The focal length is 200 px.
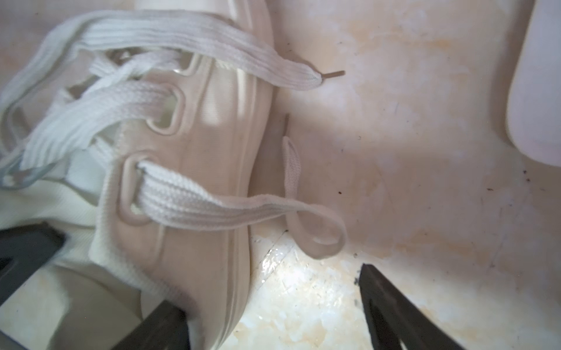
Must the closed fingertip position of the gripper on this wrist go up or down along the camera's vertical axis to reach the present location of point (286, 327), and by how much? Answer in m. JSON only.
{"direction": "down", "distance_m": 0.064}

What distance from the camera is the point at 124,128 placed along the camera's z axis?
0.244 ft

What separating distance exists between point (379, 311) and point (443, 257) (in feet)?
0.315

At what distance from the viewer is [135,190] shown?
0.073 metres

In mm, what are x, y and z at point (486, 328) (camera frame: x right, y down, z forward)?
(138, 100, 133)

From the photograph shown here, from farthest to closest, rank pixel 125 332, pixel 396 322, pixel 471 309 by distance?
pixel 471 309 > pixel 125 332 > pixel 396 322

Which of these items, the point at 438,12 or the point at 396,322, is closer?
the point at 396,322

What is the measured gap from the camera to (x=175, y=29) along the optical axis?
0.089m

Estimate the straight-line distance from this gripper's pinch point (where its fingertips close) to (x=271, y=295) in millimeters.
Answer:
76

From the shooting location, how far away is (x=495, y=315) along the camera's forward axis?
132mm

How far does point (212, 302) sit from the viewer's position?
0.289 ft

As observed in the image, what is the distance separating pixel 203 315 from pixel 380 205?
0.127 m

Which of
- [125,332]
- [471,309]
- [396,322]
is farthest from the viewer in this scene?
[471,309]

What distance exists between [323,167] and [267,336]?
5.27 inches

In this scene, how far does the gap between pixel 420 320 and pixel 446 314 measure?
0.115 metres

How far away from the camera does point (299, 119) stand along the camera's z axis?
0.506 ft

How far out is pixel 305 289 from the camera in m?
0.153

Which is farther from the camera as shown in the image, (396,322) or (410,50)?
(410,50)

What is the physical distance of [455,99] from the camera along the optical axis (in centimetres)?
13.7

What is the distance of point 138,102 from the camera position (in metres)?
0.077

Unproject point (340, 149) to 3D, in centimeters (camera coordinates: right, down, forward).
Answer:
(4.4, -1.6, 14.9)

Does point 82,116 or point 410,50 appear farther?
point 410,50

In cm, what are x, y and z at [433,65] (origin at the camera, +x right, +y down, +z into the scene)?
(10.7, -7.1, 13.9)

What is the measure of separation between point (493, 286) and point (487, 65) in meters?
0.140

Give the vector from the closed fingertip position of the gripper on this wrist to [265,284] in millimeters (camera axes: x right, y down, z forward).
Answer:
(-14, 34, 63)

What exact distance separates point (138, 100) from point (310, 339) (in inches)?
7.20

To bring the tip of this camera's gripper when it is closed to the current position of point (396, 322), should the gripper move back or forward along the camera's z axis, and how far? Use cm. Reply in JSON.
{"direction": "back", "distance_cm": 3.0}
